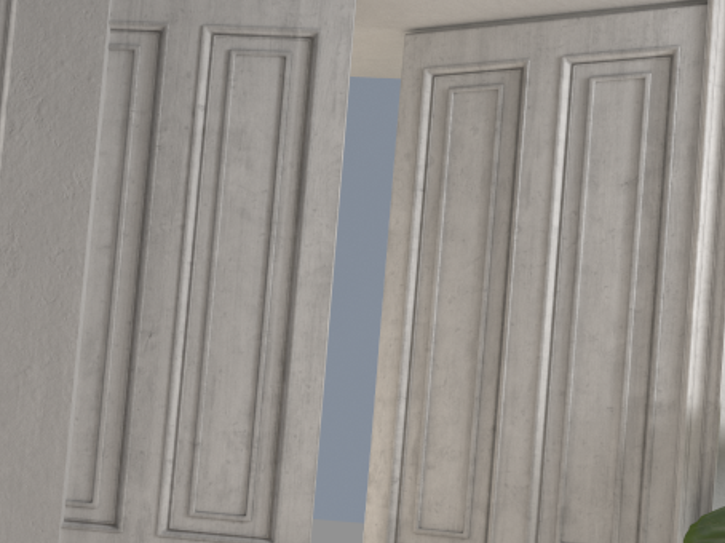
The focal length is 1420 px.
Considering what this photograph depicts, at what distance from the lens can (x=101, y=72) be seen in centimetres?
455

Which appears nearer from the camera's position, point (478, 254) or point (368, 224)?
point (478, 254)

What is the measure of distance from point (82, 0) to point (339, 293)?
41360 mm

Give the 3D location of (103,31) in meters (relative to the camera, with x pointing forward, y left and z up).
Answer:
(4.57, 0.83, 0.76)

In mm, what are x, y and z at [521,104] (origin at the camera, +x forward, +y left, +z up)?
(4661, -511, 534)

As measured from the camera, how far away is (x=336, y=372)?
1807 inches

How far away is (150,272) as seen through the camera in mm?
4454

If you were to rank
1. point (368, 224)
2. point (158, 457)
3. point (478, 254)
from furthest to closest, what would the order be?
point (368, 224)
point (478, 254)
point (158, 457)

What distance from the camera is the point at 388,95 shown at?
44601 mm

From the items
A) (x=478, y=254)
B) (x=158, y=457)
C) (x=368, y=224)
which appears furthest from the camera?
(x=368, y=224)

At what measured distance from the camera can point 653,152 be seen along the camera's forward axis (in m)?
4.42

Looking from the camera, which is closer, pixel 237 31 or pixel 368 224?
pixel 237 31

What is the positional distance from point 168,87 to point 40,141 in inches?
17.5

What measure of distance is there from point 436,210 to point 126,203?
1022 millimetres

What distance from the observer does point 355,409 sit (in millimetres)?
45905

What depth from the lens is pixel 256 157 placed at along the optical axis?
4.50 m

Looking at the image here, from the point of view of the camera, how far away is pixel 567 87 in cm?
459

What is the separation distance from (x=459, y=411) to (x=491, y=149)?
86cm

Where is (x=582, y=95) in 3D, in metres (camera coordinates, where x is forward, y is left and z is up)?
(4.57, -0.69, 0.55)

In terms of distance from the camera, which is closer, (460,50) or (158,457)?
(158,457)

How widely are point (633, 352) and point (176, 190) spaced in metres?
1.50

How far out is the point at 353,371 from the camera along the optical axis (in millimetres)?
45916

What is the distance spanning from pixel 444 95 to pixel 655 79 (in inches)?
28.3
